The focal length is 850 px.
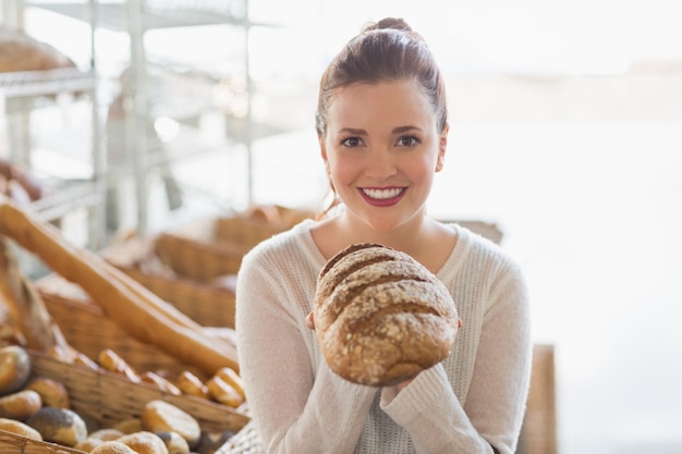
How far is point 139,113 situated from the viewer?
2826 millimetres

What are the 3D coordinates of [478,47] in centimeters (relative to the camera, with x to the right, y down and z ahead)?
(111, -145, 686)

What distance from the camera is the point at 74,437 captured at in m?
1.49

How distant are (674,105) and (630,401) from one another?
20.3 ft

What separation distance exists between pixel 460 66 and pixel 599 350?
145 inches

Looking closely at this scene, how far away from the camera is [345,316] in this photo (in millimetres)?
797

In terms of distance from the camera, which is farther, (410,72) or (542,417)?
(542,417)

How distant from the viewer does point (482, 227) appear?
8.36ft

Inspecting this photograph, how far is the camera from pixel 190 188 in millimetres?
3426

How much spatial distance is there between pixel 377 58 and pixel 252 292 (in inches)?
14.1

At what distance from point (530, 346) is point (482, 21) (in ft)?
20.2

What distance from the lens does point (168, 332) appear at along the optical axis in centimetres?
188

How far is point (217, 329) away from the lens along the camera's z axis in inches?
85.6

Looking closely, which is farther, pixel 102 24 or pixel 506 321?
pixel 102 24

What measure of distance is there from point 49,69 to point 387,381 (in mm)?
1838

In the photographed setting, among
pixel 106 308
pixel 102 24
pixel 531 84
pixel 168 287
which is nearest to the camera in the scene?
pixel 106 308

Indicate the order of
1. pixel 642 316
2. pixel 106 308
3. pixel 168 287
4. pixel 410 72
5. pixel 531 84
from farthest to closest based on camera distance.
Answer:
pixel 531 84, pixel 642 316, pixel 168 287, pixel 106 308, pixel 410 72

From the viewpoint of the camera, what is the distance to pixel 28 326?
183cm

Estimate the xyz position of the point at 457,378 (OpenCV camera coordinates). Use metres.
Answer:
(0.16, 0.21, 1.16)

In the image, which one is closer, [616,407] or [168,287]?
[168,287]

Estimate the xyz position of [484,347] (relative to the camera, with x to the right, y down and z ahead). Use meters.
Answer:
(0.19, 0.16, 1.15)

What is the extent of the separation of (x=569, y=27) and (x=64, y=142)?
17.4ft

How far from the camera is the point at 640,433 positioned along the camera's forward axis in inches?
114
